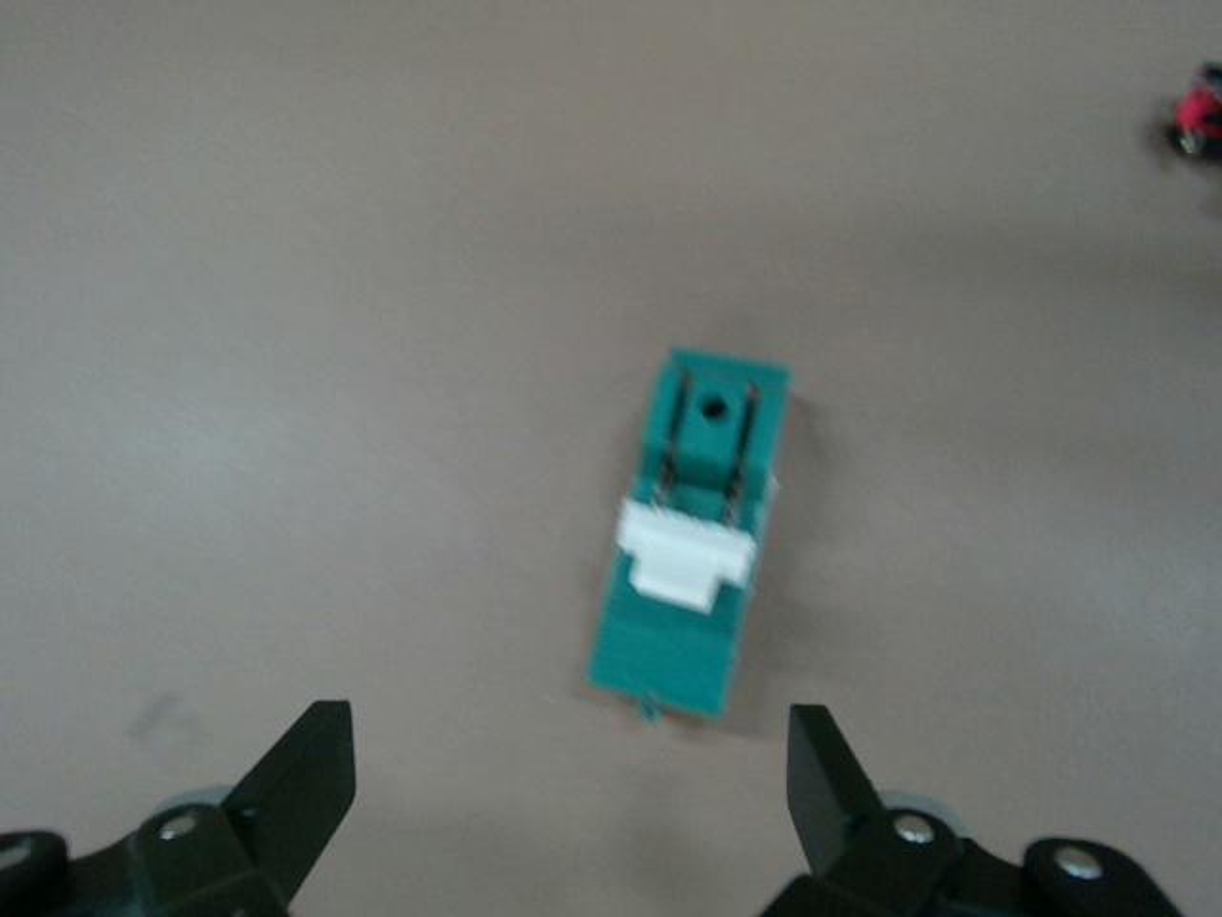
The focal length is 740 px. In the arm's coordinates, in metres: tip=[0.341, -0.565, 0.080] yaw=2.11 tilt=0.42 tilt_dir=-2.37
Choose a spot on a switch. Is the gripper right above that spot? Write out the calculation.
Switch: pixel (690, 545)
Where the gripper would land: (616, 733)
Gap right in the picture ≈ 0.028 m
Gap up in the picture ≈ 0.053 m
Picture right, in the arm's axes = (cos(yaw), sin(yaw)) = (cos(2.11), sin(2.11)) = (-0.513, 0.858)
Picture up, in the arm's axes = (-sin(yaw), cos(yaw)) = (-0.858, -0.513)
Move = gap right · picture right + gap up · picture up = 0.028 · (-0.513, 0.858) + 0.053 · (-0.858, -0.513) = (-0.060, -0.003) m
Goal = tip + move = (0.341, -0.565) + (-0.060, -0.003) = (0.281, -0.568) m
Length of the move = √((-0.060)² + (-0.003)²) = 0.060 m
Lined up (within 0.02 m)? 0.060 ≥ 0.02, so no
